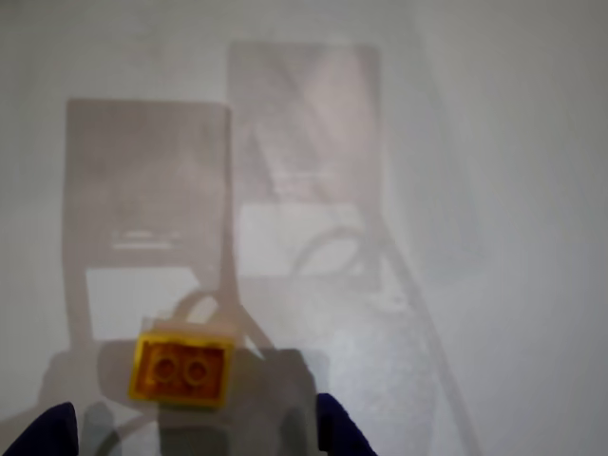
What's the spatial distance between the white table near [494, 190] and point [297, 24]?
1. 2.4 cm
2. 9.7 cm
3. 19.7 cm
4. 4.8 cm
-> 2
What's the spatial distance between point [91, 149] and point [294, 294]?
1. 8.8 cm
2. 15.4 cm
3. 26.8 cm
4. 46.6 cm
-> 1
What's the spatial distance between point [117, 150] and point [193, 105]?
1. 28.8 cm
2. 13.7 cm
3. 3.1 cm
4. 6.5 cm
-> 3
